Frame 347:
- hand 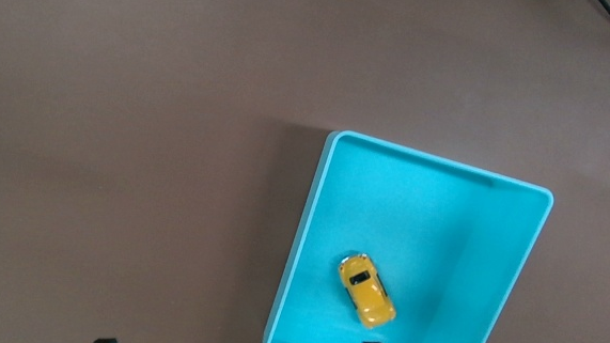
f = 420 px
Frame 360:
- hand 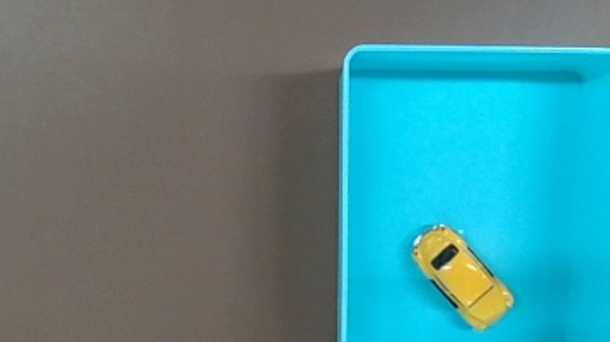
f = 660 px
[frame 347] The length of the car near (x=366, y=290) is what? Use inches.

The longest side of the car near (x=366, y=290) is approximately 4.0 inches.

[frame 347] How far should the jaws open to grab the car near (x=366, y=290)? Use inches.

Width-wise, the car near (x=366, y=290) comes in at 1.7 inches.

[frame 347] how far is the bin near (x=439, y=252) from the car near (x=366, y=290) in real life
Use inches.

The distance of the car near (x=366, y=290) from the bin near (x=439, y=252) is about 4.5 inches.

